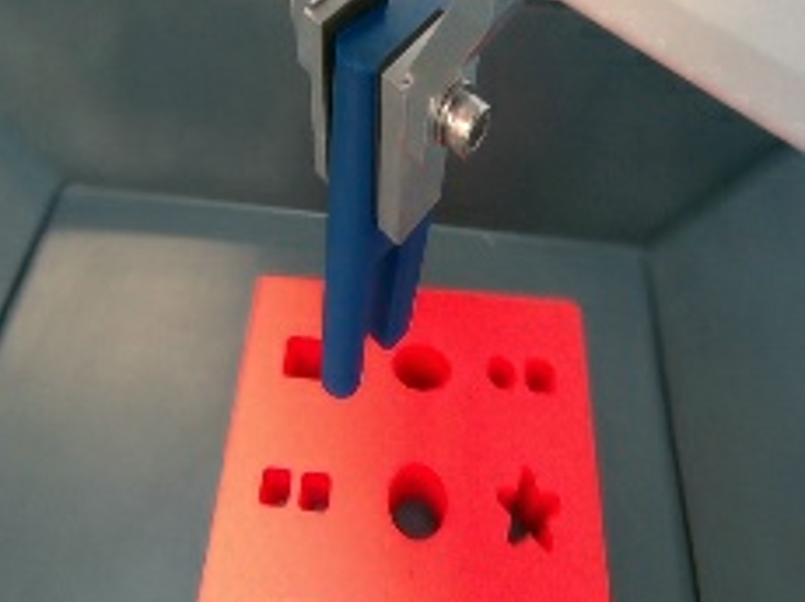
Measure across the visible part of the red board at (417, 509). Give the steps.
Physical size: about 22.8 cm
Opposite edges: (218, 509), (600, 509)
Size in the image = 600 - 218 = 382 px
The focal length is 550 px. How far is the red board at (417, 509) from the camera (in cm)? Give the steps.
Distance from the camera = focal length * physical size / size in the image = 550 * 22.8 / 382 = 32.8 cm
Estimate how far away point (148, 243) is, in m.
0.484
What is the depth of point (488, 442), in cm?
34.2
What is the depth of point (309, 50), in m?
0.125
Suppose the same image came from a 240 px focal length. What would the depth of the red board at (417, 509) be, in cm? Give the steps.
Distance from the camera = focal length * physical size / size in the image = 240 * 22.8 / 382 = 14.3 cm
